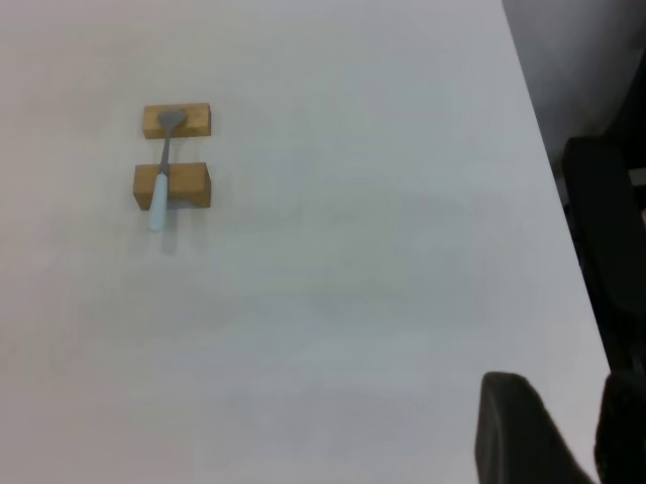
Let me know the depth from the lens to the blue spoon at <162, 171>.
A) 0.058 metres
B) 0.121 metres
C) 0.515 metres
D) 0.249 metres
C) 0.515 metres
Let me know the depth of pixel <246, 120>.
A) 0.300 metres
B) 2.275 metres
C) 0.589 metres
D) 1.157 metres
C) 0.589 metres
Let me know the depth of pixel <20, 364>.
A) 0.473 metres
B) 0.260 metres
A) 0.473 metres
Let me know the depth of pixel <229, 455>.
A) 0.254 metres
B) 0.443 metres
B) 0.443 metres
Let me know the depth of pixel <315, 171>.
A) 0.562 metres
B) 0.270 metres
A) 0.562 metres
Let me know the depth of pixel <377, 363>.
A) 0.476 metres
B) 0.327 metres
A) 0.476 metres
